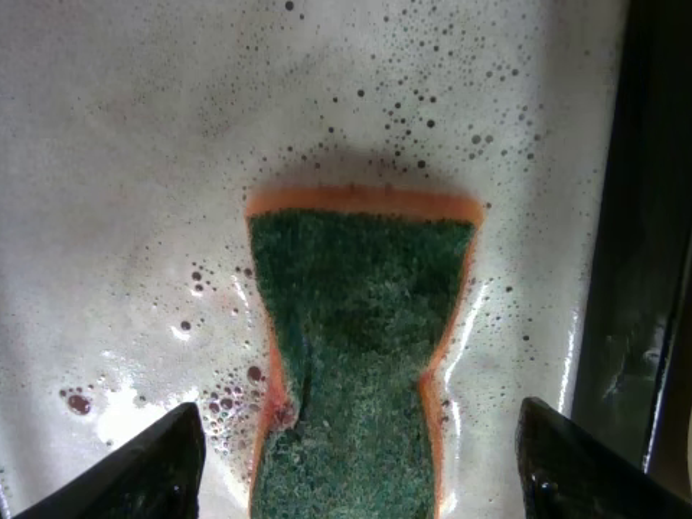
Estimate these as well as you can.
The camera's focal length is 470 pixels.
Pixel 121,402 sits 14.4 cm from the camera.
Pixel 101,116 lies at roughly 11.9 cm from the camera.
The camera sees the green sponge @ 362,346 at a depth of 11.3 cm.
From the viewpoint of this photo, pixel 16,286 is 13.7 cm away.
